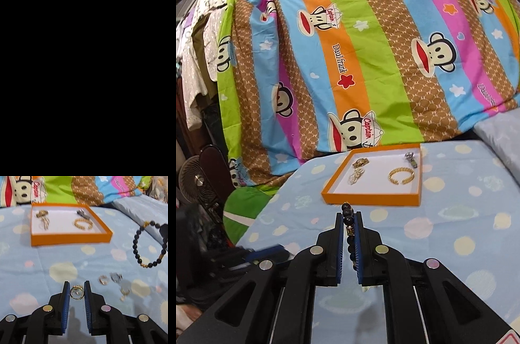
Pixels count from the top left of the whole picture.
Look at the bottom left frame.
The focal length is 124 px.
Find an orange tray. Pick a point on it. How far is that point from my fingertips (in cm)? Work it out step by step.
Where the fingertips would meet: pixel (76, 285), depth ~ 13.1 cm
Orange tray: pixel (70, 239), depth ~ 28.5 cm
Ahead = object depth - fingertip depth = 28.5 - 13.1 = 15.4 cm
Right of the fingertips ~ -1.3 cm
Down from the fingertips ~ -6.6 cm
Distance = sqrt(ahead**2 + right**2 + down**2) = sqrt(15.4**2 + (-1.3)**2 + (-6.6)**2) = 16.8 cm
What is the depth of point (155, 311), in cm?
19.1
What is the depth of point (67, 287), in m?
0.112
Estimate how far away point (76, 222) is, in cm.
38.7
